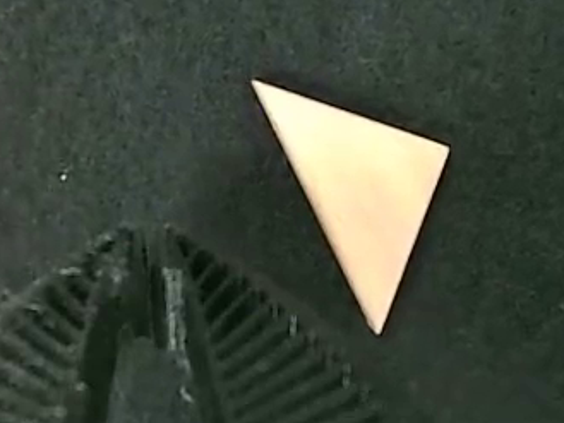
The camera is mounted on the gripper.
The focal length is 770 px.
Q1. What's the distance from my viewpoint to the small pale tan triangle at 364,185?
A1. 13.5 centimeters

Q2. Find the depth of pixel 323,119.
A2. 13.3 centimeters

Q3. how far is it pixel 323,119 to the small pale tan triangle at 364,185
A3. 1.4 centimeters

Q4. Pixel 40,182 is how far from the camera?
A4. 13.3 centimeters

Q5. Check: pixel 40,261 nearer than 6.6 centimeters to camera? (Y/N)
A5. N

